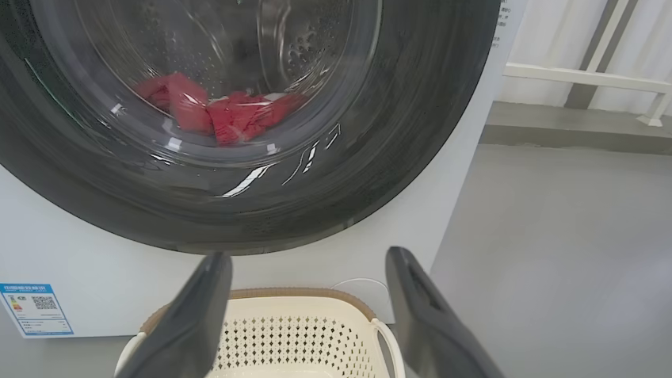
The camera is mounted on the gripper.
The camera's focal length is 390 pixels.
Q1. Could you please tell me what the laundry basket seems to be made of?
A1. The basket seems to be made of plastic.

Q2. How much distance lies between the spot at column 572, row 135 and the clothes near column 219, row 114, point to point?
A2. About 133.9 cm.

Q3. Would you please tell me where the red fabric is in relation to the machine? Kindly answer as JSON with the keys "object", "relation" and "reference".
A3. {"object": "red fabric", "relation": "in", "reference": "washing machine"}

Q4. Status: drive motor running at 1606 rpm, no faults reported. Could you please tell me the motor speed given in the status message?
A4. 1606 rpm

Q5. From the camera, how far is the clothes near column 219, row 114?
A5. The depth is 43.5 cm.

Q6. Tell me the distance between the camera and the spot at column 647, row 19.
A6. 130.3 cm from the camera.

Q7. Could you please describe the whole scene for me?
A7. A white front-loading laundry machine with a big round, dark-rimmed door stands on a grey floor, with some red fabric visible inside its drum. A cream perforated basket sits in front of it, between two dark gripper fingers. On the right, there is a white wall or curtain-like surface with a white rail near the floor.

